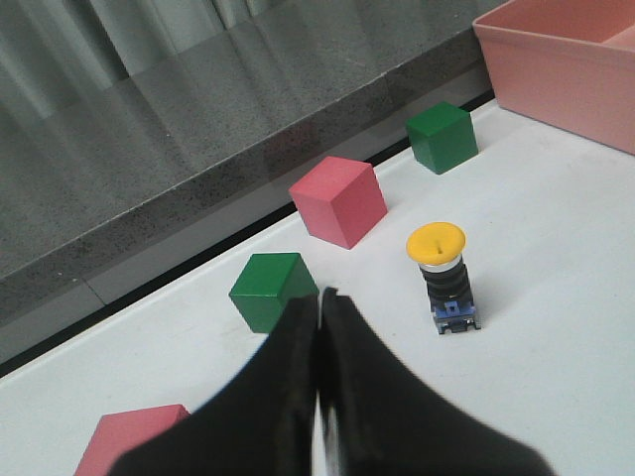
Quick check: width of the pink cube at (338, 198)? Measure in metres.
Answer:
0.087 meters
